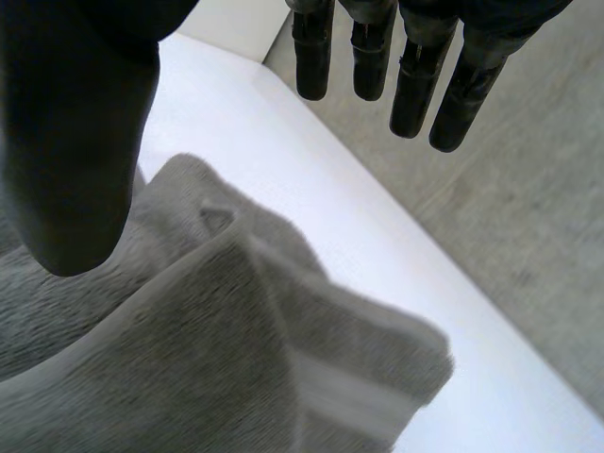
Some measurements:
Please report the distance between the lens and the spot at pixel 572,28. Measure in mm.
approx. 562 millimeters
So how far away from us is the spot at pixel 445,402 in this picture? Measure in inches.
approx. 17.1 inches
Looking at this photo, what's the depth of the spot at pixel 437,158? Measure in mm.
approx. 706 millimeters
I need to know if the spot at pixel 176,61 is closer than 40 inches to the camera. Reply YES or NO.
YES
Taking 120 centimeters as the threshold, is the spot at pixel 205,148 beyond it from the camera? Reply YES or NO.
NO
